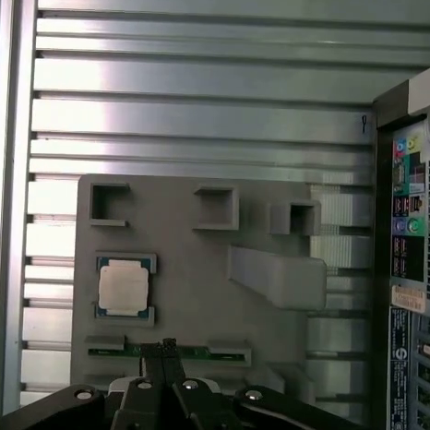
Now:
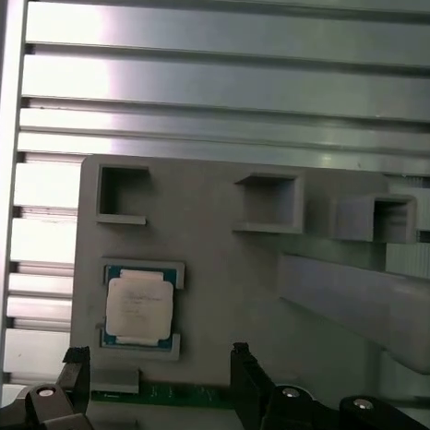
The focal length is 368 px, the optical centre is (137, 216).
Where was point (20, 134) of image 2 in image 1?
[31, 159]
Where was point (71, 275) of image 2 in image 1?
[72, 266]
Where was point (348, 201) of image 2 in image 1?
[276, 205]
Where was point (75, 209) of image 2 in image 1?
[74, 215]
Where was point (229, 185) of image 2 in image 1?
[190, 195]
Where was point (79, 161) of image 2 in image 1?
[77, 178]
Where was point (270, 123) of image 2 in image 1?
[221, 146]
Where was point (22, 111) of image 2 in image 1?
[32, 142]
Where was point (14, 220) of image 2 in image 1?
[28, 225]
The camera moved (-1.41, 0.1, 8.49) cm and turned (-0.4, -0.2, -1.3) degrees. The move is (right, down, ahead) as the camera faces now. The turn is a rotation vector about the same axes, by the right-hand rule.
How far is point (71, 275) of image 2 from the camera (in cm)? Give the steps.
Same point in image 1: (72, 266)
Lens distortion: small
Without the rotation = (72, 266) rotated by (0.4, 0.2, 1.3) degrees = (72, 262)
Parallax in y = 262 - 275 = -13 px
Pixels from centre = 262 - 216 = 46 px
Depth = (focal length · move down - pixels from centre · move ahead) / parallax = (368 · 0.1 - 46 · 8.49) / (-13) = (36.8 - 390.54) / (-13) = -353.74 / (-13) = 27.2 cm
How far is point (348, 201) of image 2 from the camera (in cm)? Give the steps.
Same point in image 1: (276, 205)
Lens distortion: small
Without the rotation = (276, 205) rotated by (0.4, 0.2, 1.3) degrees = (278, 206)
Parallax in x = 278 - 348 = -70 px
Pixels from centre = 278 - 137 = 141 px
Depth = (focal length · move right - pixels from centre · move ahead) / parallax = (368 · (-1.41) - 141 · 8.49) / (-70) = (-518.88 - 1197.09) / (-70) = -1715.97 / (-70) = 24.5 cm
